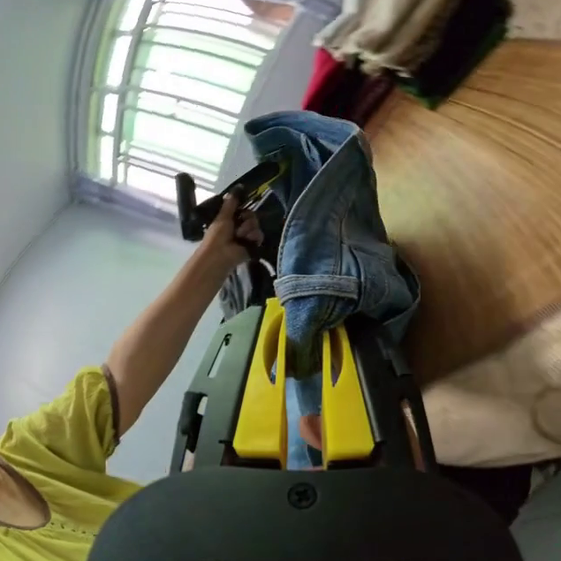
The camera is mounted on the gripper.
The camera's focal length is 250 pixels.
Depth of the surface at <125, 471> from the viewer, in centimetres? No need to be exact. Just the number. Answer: 125
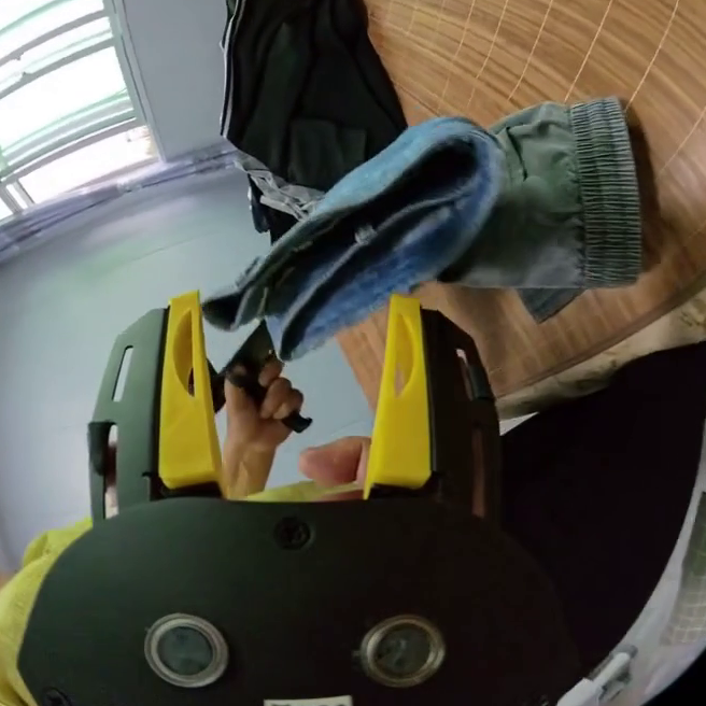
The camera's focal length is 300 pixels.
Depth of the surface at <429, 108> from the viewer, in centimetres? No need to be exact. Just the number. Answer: 35
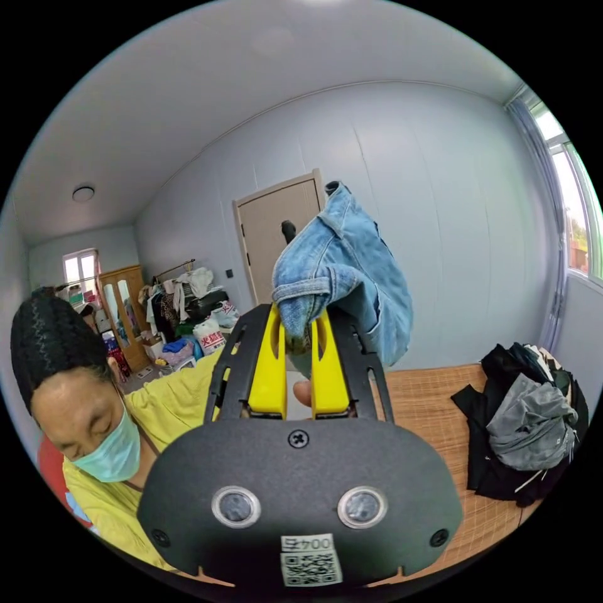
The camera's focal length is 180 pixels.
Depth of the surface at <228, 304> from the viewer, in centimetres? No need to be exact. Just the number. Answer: 198
